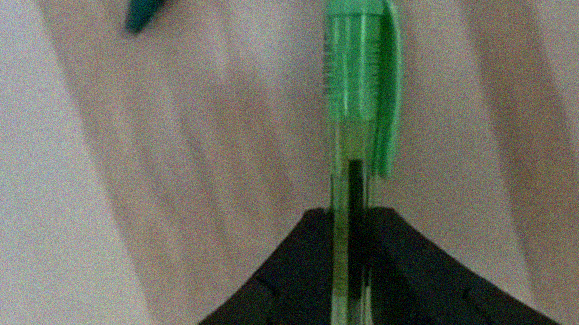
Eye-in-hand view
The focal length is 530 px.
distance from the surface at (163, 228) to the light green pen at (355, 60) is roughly 6.4 centimeters
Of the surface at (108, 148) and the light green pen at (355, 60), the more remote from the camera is the surface at (108, 148).
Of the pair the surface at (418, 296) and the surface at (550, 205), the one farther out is the surface at (550, 205).
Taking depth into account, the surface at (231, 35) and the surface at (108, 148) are 4.2 centimeters apart.
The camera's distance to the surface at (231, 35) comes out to 11.2 centimeters.
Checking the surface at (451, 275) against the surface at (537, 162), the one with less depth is the surface at (451, 275).
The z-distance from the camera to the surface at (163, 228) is 12.9 centimeters.
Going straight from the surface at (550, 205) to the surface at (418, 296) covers 5.2 centimeters.
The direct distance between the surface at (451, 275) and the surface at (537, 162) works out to 4.2 centimeters.
